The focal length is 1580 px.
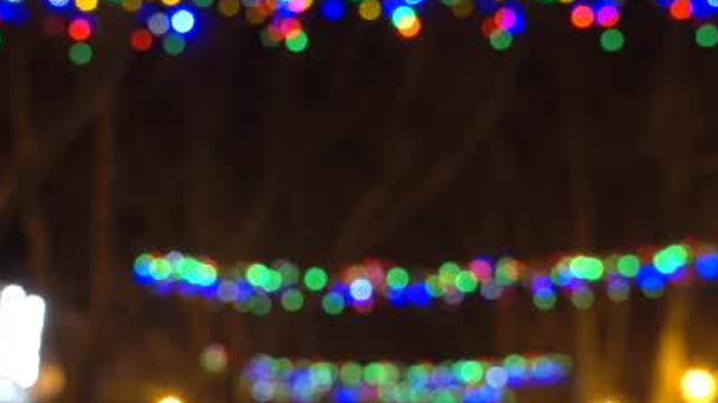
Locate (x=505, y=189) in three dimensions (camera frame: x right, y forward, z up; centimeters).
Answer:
(226, 2448, 19)

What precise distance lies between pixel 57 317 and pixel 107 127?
11.3 m

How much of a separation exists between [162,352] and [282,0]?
16.2 metres

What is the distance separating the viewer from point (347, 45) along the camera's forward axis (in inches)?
727

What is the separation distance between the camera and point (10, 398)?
893 inches

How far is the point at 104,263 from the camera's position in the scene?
17.1 metres

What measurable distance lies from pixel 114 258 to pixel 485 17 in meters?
5.12

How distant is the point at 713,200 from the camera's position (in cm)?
2255

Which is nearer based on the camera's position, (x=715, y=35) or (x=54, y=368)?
(x=715, y=35)

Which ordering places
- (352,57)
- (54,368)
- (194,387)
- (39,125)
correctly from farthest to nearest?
(54,368), (194,387), (352,57), (39,125)

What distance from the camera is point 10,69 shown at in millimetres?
14919

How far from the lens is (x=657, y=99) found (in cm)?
1961

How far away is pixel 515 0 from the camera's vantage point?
50.5 feet

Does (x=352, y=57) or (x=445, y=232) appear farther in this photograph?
(x=445, y=232)

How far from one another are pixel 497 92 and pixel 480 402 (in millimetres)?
28138

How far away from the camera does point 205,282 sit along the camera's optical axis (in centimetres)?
2143

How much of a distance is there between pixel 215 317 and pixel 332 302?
2.33 meters

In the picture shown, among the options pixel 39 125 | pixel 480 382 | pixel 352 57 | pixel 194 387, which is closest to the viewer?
pixel 39 125

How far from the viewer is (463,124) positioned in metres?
17.9

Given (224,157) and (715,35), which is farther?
(224,157)

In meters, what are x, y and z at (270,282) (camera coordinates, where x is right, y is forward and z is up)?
(-1.27, 22.82, -1.17)

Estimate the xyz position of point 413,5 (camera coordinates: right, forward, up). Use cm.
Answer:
(51, 1459, 180)

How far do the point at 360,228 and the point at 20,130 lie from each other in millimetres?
5761
